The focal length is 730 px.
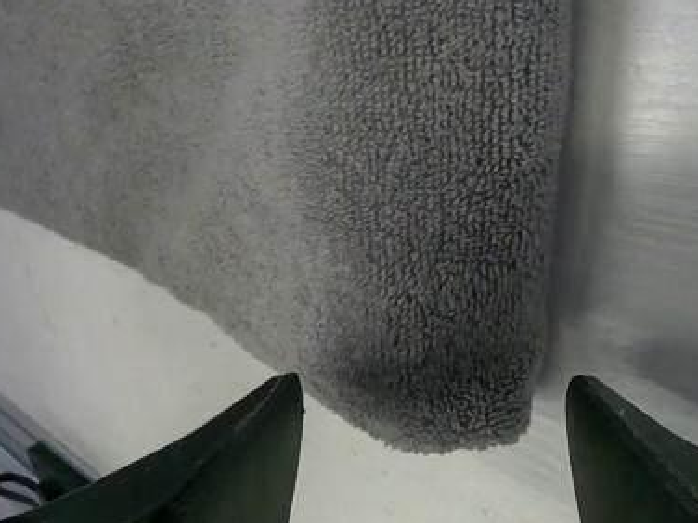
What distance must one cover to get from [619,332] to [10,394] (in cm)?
55.5

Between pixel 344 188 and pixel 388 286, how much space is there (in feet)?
0.073

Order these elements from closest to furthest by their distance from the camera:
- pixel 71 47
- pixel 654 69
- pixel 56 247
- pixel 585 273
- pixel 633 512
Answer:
pixel 633 512, pixel 654 69, pixel 585 273, pixel 71 47, pixel 56 247

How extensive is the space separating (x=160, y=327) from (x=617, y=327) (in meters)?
0.221

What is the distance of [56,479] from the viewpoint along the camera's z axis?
54.2 cm

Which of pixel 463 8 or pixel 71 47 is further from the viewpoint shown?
pixel 71 47

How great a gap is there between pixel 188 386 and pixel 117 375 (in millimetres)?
78

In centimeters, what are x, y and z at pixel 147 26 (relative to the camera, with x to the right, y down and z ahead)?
(-5.4, -6.4, 21.0)

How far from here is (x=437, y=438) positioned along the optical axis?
0.518ft

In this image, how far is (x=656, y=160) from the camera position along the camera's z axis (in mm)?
129

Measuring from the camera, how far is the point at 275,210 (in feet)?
0.590

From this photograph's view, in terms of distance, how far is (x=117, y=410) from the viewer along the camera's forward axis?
0.413 m

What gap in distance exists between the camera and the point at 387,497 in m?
0.244

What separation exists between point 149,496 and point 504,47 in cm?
9.2

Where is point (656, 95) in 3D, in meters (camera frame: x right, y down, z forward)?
(0.054, -0.029, 0.125)

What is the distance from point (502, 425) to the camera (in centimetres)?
15.3

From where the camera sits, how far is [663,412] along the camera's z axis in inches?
5.85

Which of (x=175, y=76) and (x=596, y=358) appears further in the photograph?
(x=175, y=76)

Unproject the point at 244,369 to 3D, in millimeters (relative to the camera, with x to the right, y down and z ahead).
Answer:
(-39, 41, 281)

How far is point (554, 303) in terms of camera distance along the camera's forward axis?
160mm

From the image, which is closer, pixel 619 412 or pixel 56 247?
pixel 619 412

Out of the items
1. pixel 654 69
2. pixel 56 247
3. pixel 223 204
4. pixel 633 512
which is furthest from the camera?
pixel 56 247

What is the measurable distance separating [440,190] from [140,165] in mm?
126
